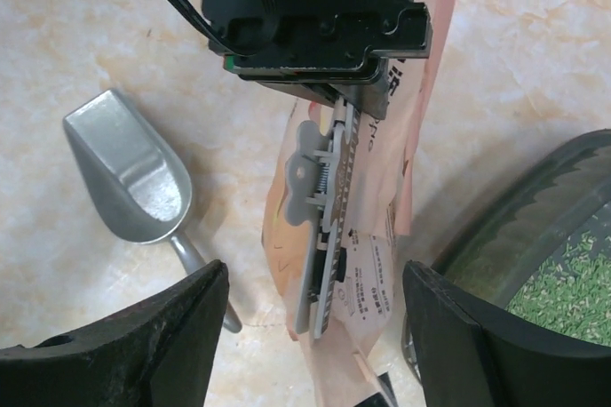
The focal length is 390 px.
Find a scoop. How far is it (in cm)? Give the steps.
Pixel: (135, 175)
Endpoints: (99, 213), (180, 161)
Apparent span = sqrt((180 - 99)^2 + (213 - 161)^2) = 96 px
True span ≈ 7.8 cm
Depth = focal length * true span / apparent span = 390 * 7.8 / 96 = 31.7 cm
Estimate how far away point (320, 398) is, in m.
0.196
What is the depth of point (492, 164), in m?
0.357
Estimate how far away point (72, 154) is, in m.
0.351
